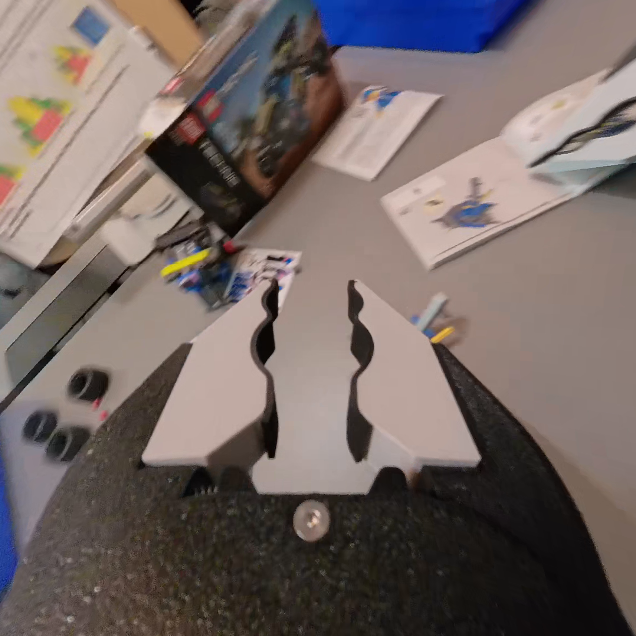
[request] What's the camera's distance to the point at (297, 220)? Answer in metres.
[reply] 0.369 m.
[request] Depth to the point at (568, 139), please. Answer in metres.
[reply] 0.236 m.
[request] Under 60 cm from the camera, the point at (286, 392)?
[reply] Yep.
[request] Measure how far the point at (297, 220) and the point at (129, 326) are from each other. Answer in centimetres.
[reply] 26.9 cm.
